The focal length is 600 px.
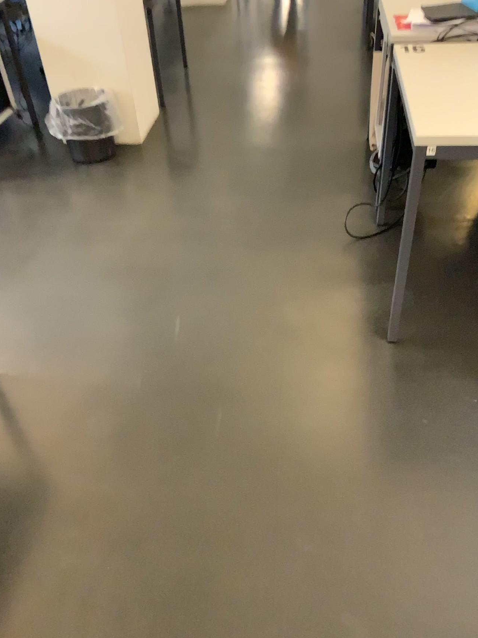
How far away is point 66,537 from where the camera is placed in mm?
1539

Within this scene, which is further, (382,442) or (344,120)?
(344,120)

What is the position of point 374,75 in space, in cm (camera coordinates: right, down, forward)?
(55, -98, 241)

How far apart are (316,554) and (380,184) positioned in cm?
166

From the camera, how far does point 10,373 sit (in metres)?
2.04

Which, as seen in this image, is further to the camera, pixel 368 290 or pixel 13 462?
pixel 368 290

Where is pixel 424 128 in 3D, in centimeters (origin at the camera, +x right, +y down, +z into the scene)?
(50, -51, 161)

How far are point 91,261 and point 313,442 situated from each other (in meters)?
1.31

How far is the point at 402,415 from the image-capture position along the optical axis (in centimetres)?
179

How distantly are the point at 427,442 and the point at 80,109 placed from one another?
251 centimetres

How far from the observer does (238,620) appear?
1.35 meters

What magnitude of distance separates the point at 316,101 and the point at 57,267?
2.13m

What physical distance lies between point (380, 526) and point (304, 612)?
0.29 meters

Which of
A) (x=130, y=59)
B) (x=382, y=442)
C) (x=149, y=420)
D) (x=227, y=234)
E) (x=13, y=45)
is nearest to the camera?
(x=382, y=442)

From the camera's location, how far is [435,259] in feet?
7.82

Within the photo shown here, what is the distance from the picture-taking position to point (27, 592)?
4.71 ft

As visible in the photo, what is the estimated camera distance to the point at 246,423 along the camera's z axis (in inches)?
71.0

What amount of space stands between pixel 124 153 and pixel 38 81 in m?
0.83

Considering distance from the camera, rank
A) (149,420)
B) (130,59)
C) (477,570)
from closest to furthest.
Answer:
1. (477,570)
2. (149,420)
3. (130,59)

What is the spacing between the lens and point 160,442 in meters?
1.77

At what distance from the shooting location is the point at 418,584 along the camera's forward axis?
1.39 m

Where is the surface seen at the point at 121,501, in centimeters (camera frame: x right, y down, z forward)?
(-32, 49, 161)
